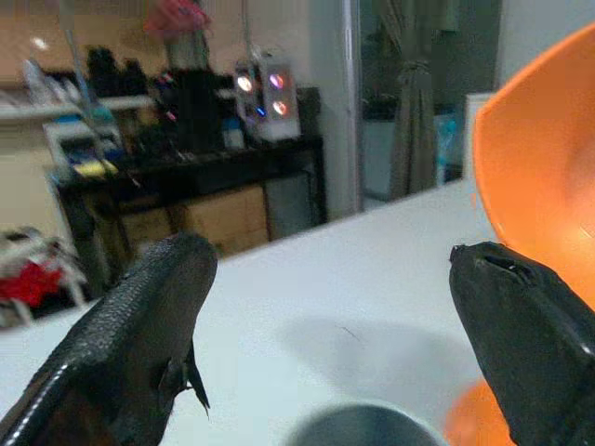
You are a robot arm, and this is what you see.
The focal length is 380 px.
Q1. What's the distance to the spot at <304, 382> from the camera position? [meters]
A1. 0.320 m

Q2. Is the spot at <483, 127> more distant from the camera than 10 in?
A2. no

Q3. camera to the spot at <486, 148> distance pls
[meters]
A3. 0.208 m

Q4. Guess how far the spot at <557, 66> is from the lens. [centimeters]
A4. 19.9 cm

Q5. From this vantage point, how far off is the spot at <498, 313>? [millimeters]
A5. 77 mm

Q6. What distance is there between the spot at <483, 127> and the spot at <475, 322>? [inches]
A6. 6.1 in

